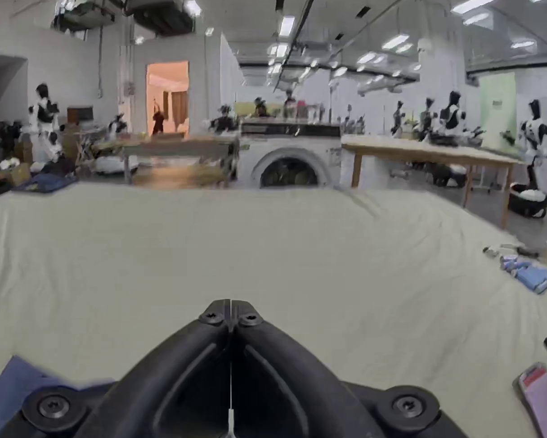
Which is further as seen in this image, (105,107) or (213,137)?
(105,107)

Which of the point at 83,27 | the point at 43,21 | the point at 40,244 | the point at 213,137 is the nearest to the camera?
the point at 40,244

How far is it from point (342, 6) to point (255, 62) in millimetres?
3792

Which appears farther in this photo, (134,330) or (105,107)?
(105,107)

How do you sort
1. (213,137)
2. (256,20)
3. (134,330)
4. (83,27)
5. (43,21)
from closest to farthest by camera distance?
1. (134,330)
2. (213,137)
3. (43,21)
4. (83,27)
5. (256,20)

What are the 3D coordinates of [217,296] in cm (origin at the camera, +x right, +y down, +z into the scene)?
(-8.7, 12.7, 39.6)

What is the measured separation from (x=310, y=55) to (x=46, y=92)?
25.495 ft

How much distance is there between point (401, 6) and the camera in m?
4.99

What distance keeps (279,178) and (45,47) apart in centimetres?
547.3

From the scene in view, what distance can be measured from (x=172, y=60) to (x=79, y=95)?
2.43 meters

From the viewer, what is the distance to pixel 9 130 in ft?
7.90

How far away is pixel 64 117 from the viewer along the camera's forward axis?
3764mm

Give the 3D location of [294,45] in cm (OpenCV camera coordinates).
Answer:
(91.9, -566.9, 720.9)

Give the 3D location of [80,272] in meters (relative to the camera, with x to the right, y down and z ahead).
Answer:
(-0.359, 0.113, 0.387)

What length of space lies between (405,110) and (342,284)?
22.851ft

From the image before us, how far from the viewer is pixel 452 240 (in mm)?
613

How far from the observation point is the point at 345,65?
7485mm

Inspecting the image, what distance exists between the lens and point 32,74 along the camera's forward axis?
2.67 meters

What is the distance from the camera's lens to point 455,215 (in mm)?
796

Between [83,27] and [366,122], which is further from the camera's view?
[366,122]

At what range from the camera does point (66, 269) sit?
15.09 inches

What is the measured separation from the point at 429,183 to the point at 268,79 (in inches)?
257.30

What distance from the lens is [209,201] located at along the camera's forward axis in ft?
2.79
